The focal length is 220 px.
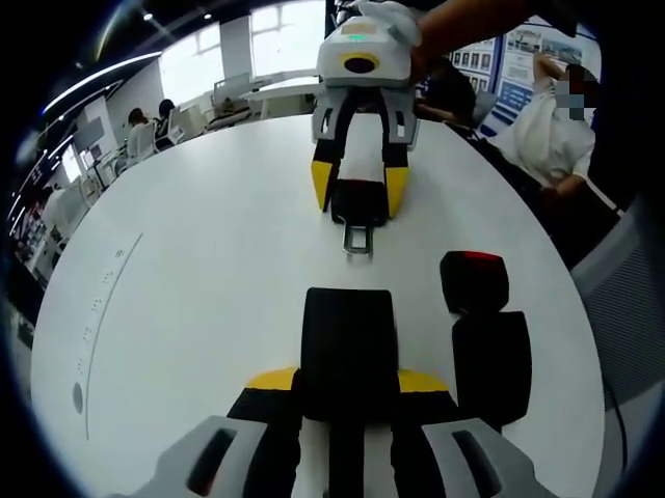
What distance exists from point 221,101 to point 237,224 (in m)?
2.78

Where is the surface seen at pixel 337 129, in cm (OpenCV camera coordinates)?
(-0.6, -13.1, 17.8)

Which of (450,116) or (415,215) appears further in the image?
(450,116)

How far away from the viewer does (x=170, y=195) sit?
264 millimetres

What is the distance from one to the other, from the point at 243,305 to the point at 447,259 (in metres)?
0.16

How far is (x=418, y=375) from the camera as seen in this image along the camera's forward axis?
0.09m

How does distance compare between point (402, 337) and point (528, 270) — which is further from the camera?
point (528, 270)

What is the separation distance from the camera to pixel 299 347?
133 millimetres

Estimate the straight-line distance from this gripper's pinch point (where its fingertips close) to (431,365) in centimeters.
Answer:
5.4

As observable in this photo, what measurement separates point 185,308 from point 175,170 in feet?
1.24

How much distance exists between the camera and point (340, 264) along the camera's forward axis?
174 millimetres

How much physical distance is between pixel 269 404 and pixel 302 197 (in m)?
0.21

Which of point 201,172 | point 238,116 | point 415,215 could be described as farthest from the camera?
point 238,116

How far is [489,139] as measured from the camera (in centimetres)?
68.7

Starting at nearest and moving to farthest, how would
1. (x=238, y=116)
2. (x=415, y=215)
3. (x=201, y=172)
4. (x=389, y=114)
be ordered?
1. (x=389, y=114)
2. (x=415, y=215)
3. (x=201, y=172)
4. (x=238, y=116)

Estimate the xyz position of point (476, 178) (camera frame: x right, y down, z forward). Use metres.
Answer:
(0.206, -0.137, 0.275)

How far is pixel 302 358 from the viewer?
10.0cm

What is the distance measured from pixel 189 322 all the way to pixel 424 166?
1.120 feet

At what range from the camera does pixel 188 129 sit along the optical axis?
2.47 metres

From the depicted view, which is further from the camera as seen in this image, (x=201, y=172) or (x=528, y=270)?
(x=201, y=172)

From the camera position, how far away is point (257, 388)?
0.261 feet

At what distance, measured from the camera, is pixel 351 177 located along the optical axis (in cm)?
25.5

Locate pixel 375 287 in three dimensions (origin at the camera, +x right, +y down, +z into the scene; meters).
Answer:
(0.024, 0.015, 0.161)

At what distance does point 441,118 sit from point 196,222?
1539 mm

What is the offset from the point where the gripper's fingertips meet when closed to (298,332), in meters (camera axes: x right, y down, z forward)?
(-0.033, -0.015, 0.024)

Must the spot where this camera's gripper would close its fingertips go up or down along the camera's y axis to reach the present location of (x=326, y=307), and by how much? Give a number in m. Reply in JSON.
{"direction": "up", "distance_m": 0.038}

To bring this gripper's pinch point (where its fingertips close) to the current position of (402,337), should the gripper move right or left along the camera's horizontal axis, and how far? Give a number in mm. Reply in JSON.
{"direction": "right", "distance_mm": 36}
